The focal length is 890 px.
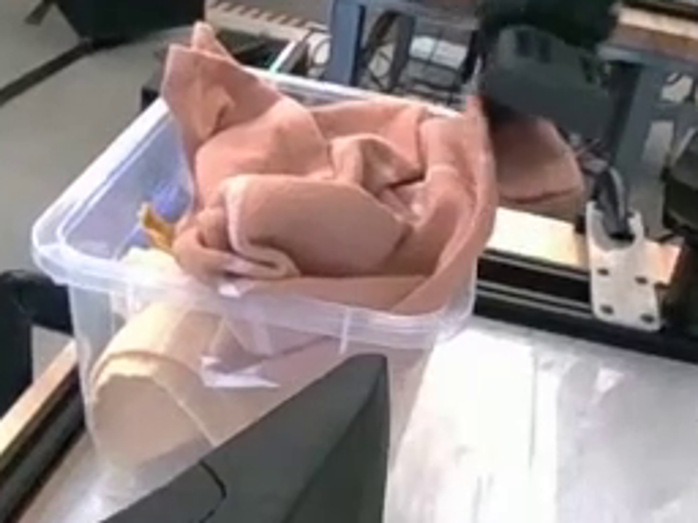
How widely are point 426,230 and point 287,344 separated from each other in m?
0.082

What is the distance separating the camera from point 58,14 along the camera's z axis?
3786 millimetres

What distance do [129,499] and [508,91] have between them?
0.284m

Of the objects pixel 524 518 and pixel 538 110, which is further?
pixel 524 518

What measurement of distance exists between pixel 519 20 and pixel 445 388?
0.258 m

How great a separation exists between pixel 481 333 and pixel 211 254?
0.958 ft

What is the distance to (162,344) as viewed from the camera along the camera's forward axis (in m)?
0.426

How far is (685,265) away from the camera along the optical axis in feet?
2.019

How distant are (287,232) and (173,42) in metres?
3.380

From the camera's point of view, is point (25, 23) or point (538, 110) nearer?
point (538, 110)

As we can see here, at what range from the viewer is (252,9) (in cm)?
364.1

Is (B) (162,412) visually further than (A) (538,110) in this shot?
Yes

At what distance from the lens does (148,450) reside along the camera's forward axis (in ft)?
1.575

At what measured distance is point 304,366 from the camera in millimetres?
420

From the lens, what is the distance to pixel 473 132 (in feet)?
1.385

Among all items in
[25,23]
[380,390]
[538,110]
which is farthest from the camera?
[25,23]

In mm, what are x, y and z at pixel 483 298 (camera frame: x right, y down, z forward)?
(101, 27, 646)

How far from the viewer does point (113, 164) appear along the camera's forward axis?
45.9 centimetres

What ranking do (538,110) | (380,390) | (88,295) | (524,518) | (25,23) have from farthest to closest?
(25,23)
(524,518)
(88,295)
(538,110)
(380,390)

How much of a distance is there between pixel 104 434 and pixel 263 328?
125mm

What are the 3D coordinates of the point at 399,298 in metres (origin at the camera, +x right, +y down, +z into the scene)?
(0.023, 0.016, 0.390)

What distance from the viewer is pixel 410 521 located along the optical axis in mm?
474

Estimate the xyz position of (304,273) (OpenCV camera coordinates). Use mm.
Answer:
(-18, 5, 394)
